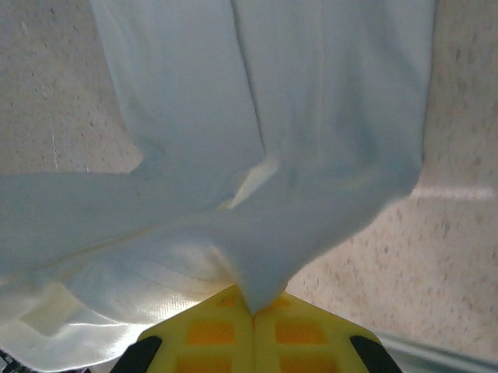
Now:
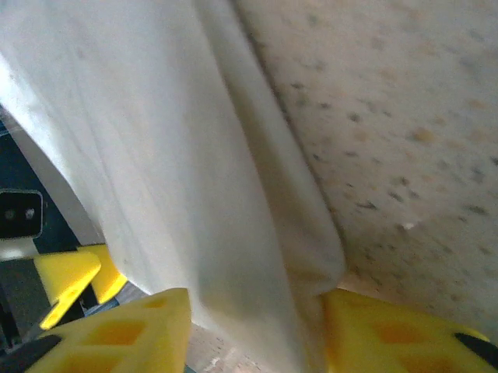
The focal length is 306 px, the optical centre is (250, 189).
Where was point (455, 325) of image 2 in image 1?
on the gripper
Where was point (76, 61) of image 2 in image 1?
out of view
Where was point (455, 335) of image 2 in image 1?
on the gripper
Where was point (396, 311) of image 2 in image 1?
on the gripper
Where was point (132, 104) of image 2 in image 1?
out of view
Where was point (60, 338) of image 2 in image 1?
on the gripper
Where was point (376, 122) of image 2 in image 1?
out of view
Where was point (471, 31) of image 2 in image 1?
out of view
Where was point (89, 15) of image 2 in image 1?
out of view
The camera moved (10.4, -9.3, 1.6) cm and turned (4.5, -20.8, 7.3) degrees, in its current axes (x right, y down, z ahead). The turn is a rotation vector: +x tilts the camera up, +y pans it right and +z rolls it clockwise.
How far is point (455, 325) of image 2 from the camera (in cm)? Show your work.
Same point in image 1: it moves with the camera, so can't triangulate
Depth ≈ 6.6 cm
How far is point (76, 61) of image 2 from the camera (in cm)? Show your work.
Same point in image 1: out of view, so can't triangulate
Depth ≈ 13.1 cm
